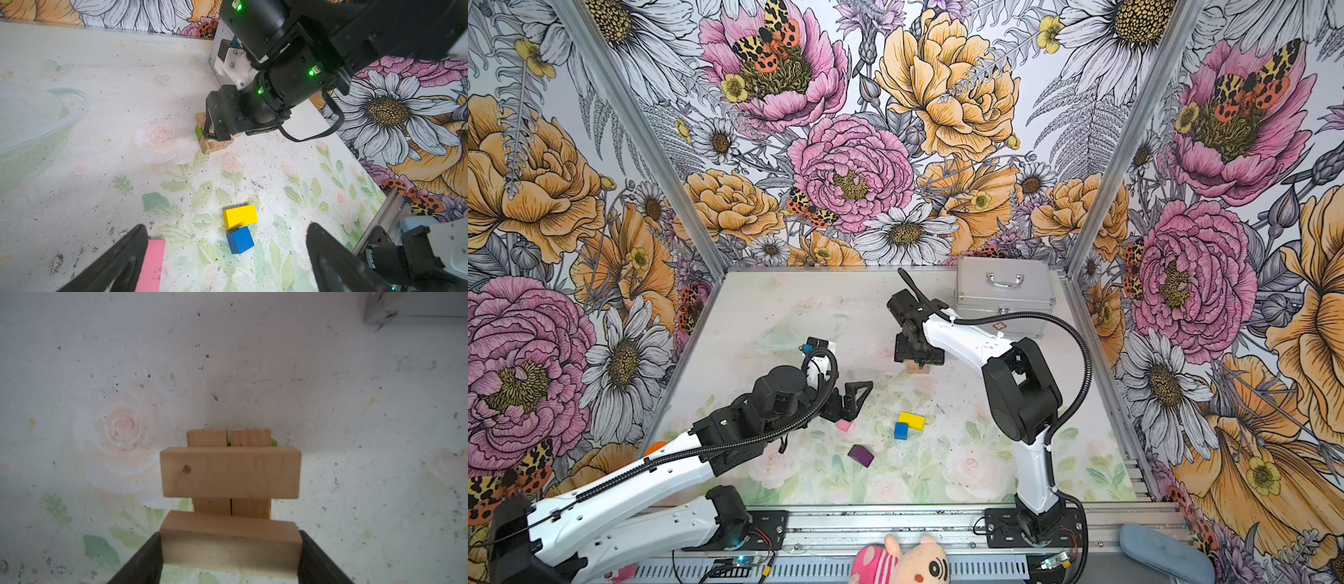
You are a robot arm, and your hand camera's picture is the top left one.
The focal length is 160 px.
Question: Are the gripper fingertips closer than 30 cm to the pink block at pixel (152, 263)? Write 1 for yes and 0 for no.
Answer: 1

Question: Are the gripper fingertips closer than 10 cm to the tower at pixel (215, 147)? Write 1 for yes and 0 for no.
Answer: 0

